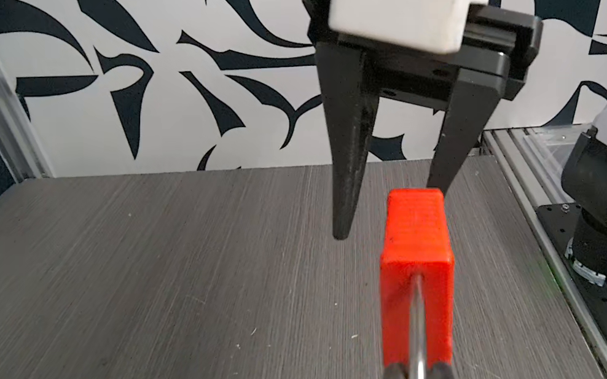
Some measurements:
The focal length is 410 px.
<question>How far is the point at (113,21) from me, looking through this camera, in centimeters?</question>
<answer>That's 64.9 centimeters.</answer>
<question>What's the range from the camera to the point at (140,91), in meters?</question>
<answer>Roughly 0.703 meters from the viewpoint.</answer>
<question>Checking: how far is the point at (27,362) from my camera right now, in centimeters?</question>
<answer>Looks like 46.7 centimeters.</answer>
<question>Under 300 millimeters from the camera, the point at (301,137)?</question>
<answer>No.</answer>
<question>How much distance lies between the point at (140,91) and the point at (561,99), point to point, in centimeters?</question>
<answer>Close to 68.4 centimeters.</answer>
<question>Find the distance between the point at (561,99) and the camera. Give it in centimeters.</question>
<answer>I'd say 62.3 centimeters.</answer>
